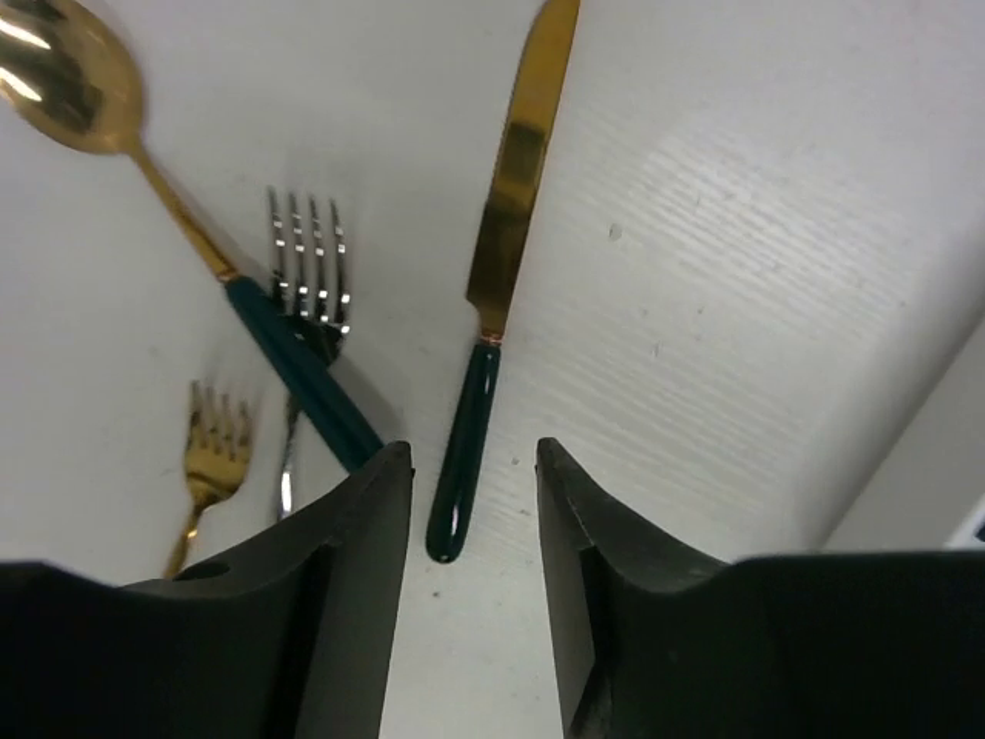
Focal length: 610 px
Measured against the claw, the gold fork at x=220, y=442 lies left.
The gold fork at x=220, y=442 has a depth from the camera of 8.5 inches.
Measured from the fingertips, the spoon at x=70, y=77 is 6.5 inches away.
